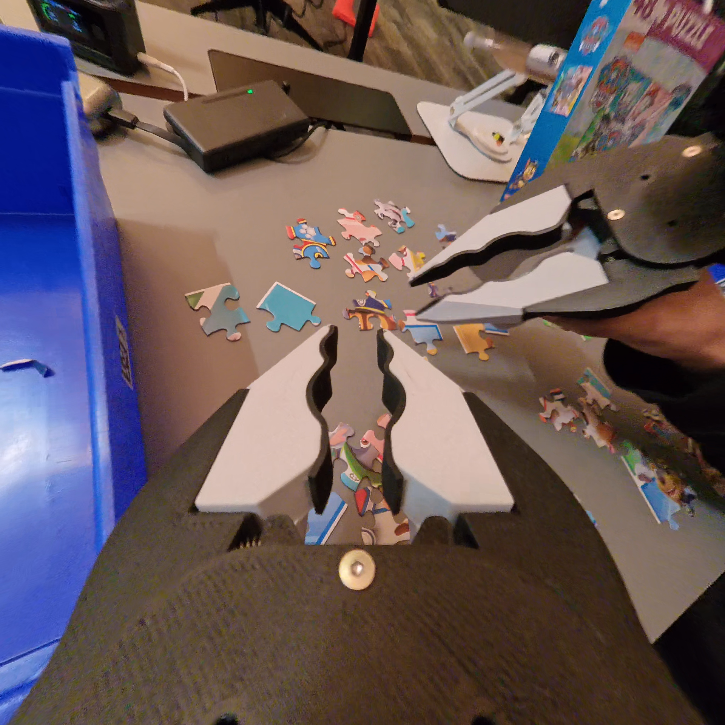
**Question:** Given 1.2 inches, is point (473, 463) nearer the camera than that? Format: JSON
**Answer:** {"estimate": false}

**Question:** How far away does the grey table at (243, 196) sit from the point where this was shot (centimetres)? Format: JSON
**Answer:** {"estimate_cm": 28.7}

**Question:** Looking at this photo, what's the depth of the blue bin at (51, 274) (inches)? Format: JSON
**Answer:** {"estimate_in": 8.0}

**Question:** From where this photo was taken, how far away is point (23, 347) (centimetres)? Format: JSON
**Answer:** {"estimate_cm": 18.2}

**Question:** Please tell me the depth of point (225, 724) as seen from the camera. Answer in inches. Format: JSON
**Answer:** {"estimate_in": 1.5}

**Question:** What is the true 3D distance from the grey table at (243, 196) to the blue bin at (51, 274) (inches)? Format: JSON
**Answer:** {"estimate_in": 6.3}

